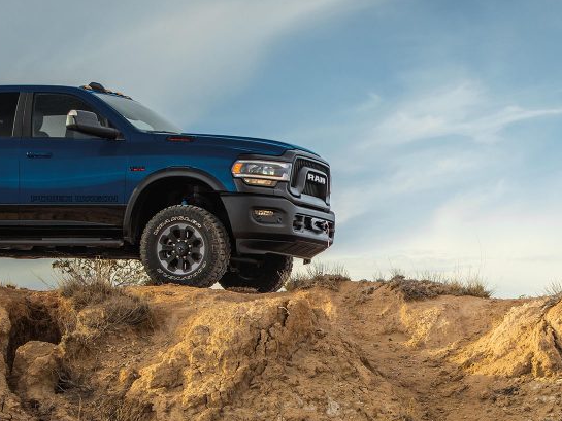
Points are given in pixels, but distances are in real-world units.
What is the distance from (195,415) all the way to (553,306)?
3.73 metres

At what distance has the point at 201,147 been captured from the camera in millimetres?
11451

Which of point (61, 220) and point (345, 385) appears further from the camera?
point (61, 220)

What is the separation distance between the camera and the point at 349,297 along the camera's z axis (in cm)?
1249

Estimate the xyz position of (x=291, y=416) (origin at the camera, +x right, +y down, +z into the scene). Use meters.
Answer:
(0.09, 1.77, 9.49)

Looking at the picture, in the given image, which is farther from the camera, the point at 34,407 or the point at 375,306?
the point at 375,306

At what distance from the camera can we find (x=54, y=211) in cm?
1168

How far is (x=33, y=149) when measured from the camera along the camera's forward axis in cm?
1172

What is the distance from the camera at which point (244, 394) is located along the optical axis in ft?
31.6

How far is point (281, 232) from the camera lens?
36.9 ft

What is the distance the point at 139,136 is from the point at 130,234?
3.39ft

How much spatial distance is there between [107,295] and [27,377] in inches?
51.9

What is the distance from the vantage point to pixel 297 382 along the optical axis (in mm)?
9840

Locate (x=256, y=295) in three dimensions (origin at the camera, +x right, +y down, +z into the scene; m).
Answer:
(-0.25, 0.85, 10.93)

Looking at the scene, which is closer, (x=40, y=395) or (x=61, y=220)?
(x=40, y=395)

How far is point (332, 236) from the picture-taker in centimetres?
1236

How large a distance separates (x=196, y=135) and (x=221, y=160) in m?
0.47

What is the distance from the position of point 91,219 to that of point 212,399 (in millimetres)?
2968

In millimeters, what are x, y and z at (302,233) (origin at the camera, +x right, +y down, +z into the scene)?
(223, 236, 11487)

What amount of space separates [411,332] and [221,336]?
2.46 m

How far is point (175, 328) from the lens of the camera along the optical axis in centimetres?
1043
